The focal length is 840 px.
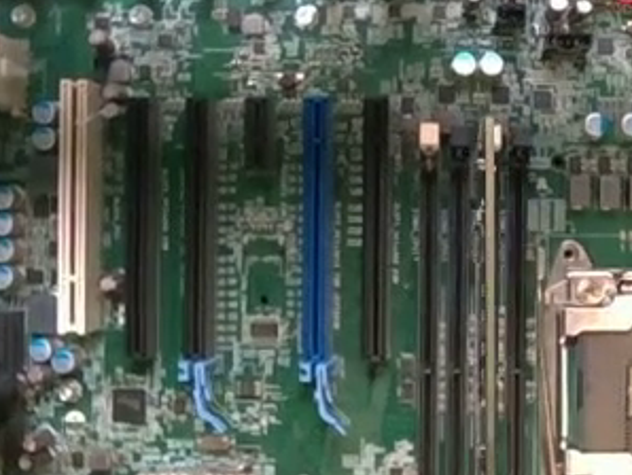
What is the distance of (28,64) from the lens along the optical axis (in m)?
0.309

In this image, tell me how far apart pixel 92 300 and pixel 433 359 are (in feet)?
0.390

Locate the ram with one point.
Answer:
(490,321)

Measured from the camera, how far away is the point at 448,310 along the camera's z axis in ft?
0.948

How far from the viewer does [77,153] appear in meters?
0.294

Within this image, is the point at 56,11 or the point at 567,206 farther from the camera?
the point at 56,11

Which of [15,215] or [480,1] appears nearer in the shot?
[480,1]

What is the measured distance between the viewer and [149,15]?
0.303 m

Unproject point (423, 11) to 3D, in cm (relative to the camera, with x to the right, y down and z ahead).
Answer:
(3.8, -8.0, 29.1)

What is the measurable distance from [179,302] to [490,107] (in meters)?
0.130

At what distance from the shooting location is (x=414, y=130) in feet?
0.958

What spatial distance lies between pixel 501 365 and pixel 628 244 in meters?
0.062

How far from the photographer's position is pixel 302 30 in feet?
0.975

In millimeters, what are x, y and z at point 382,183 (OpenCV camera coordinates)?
(23, -19, 286)

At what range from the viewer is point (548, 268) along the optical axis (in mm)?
285

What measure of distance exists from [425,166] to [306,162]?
0.041m

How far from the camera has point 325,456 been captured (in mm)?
298
